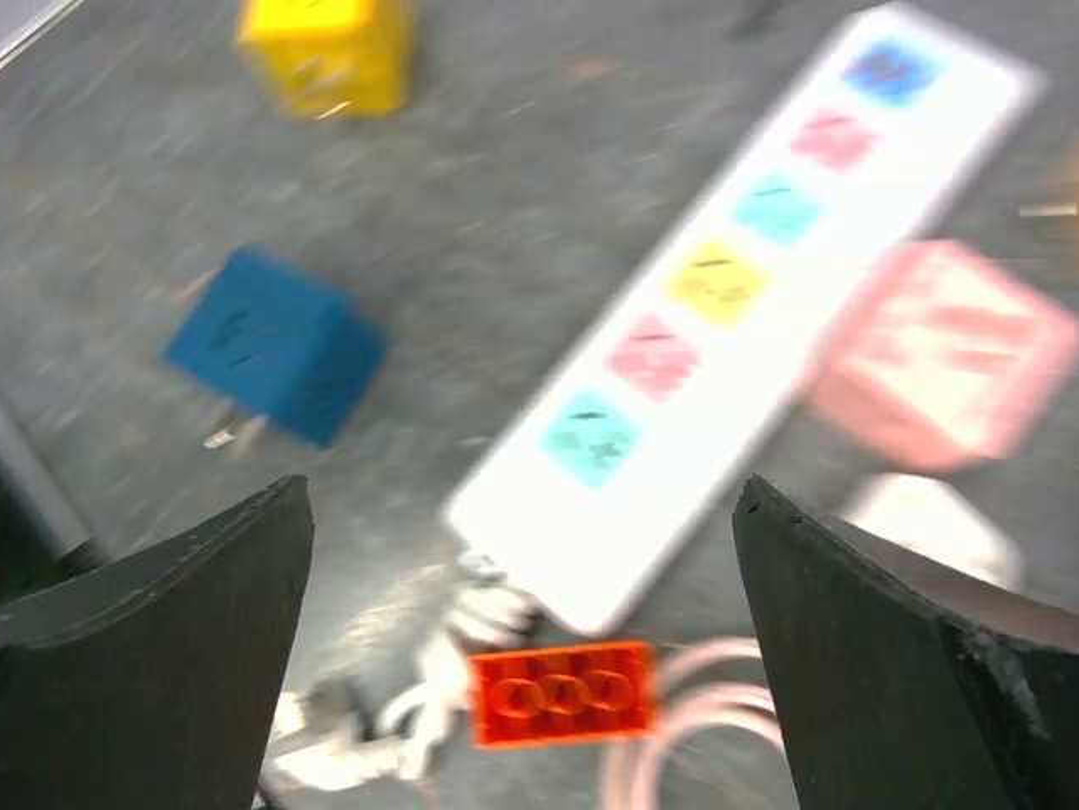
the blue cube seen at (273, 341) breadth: 7.7cm
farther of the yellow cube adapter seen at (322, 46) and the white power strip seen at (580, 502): the yellow cube adapter
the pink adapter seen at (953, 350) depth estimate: 24.6cm
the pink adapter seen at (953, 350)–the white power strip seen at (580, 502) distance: 14.0cm
